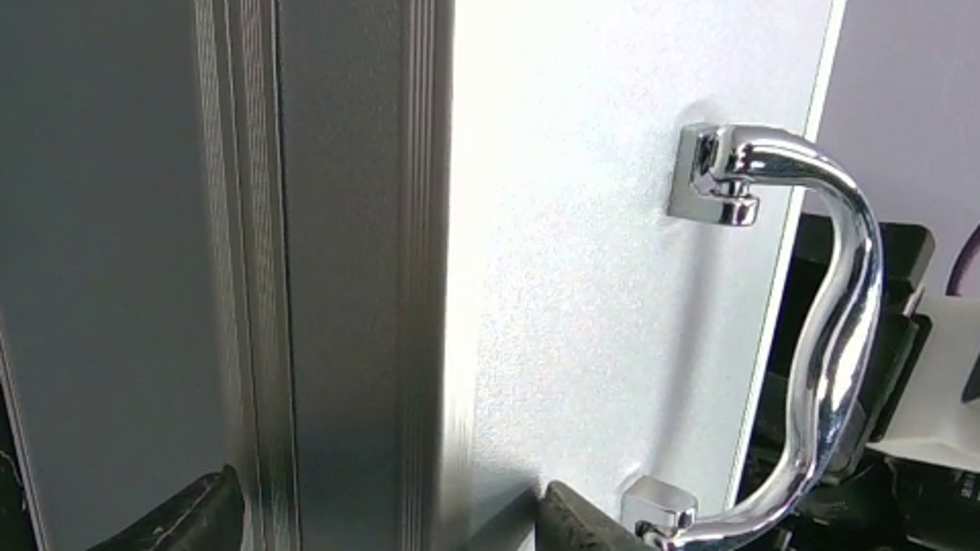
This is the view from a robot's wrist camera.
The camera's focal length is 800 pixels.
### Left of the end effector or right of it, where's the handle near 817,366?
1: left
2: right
2

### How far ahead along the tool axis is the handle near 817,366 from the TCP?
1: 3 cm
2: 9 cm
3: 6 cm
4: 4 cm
1

